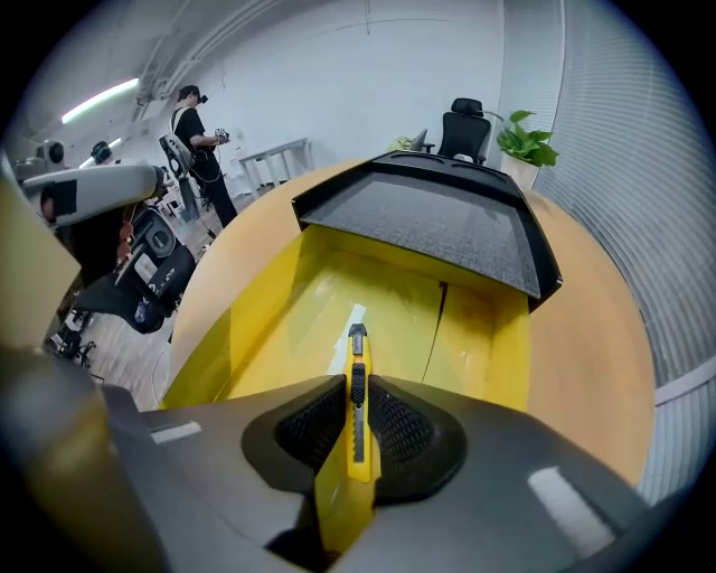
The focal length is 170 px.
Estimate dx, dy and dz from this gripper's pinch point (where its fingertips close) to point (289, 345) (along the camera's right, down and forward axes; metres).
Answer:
(-0.050, -0.005, 0.023)

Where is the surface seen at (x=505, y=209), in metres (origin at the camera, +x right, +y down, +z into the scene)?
(0.160, -0.085, 0.140)

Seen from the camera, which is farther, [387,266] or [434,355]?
[387,266]

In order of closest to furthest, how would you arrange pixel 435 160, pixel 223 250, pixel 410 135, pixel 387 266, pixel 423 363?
pixel 423 363, pixel 387 266, pixel 435 160, pixel 223 250, pixel 410 135

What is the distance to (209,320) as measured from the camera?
0.155 meters

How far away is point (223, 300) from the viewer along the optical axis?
17.2 centimetres

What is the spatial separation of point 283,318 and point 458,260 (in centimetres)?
14.7

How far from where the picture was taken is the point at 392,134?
1646 millimetres

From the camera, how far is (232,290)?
7.13 inches

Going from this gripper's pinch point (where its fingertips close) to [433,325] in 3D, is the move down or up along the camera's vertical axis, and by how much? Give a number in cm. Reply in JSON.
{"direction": "up", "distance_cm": 2.2}

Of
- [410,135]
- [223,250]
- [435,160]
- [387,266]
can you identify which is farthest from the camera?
[410,135]

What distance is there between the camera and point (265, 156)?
1.478 m

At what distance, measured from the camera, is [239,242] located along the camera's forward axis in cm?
24.7

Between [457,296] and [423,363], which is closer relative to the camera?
[423,363]

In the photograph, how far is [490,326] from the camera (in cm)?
12.1

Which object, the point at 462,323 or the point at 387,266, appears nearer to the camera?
the point at 462,323

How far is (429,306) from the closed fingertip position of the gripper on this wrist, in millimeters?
84

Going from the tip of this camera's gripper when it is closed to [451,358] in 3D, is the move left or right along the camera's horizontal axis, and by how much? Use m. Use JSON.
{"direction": "right", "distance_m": 0.077}

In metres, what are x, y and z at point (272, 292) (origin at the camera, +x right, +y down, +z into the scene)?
(-0.075, 0.005, 0.139)

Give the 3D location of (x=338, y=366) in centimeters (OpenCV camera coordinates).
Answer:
(-1.6, 6.3, 12.8)

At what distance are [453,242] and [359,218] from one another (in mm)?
75

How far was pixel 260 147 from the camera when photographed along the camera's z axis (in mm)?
2186

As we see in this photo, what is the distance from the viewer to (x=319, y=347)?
127mm

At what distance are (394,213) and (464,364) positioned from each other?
13.4 centimetres

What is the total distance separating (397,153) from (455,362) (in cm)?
29.4

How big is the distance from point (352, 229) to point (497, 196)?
0.577 feet
